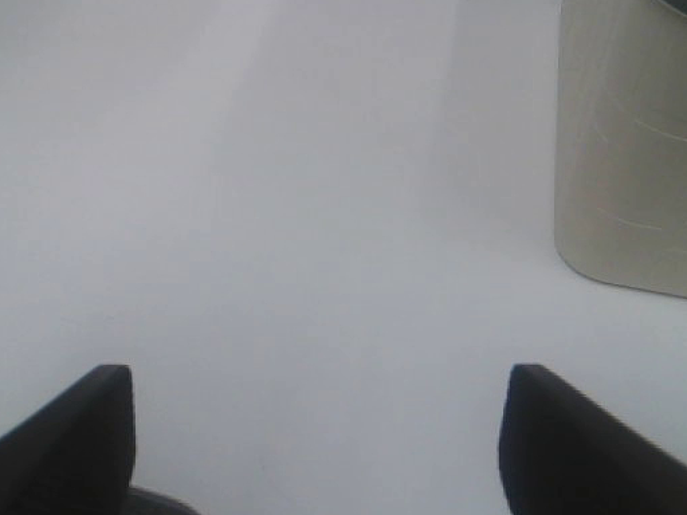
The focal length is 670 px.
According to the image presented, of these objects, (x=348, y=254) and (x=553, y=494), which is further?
(x=348, y=254)

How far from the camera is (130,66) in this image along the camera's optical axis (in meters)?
0.553

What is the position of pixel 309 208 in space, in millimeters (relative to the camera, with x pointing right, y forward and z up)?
(-24, 466, 34)

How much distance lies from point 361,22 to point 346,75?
0.245 ft

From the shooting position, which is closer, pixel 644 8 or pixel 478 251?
pixel 644 8

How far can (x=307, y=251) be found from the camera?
1.458ft

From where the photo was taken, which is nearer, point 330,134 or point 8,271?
point 8,271

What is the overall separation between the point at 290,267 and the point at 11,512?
1.191 ft

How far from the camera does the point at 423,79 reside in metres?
0.549

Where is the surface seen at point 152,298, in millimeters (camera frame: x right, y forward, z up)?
(-121, 420, -26)

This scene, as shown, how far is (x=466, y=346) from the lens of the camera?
1.329ft

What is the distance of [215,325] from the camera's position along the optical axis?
1.345 ft

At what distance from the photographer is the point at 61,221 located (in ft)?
1.491

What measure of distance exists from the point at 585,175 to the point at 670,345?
0.387 feet

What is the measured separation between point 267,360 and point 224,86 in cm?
25.1

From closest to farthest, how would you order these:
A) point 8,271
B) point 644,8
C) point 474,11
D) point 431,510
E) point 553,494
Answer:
point 553,494 → point 644,8 → point 431,510 → point 8,271 → point 474,11

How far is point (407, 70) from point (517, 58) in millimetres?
94

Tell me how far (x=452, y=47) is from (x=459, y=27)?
29mm

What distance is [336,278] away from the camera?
1.418ft

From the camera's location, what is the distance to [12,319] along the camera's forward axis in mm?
409

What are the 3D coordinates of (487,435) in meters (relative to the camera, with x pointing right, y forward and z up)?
(0.078, 0.373, -0.097)

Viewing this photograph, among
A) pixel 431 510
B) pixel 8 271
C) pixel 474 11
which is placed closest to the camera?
pixel 431 510

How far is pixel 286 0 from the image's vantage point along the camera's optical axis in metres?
0.612
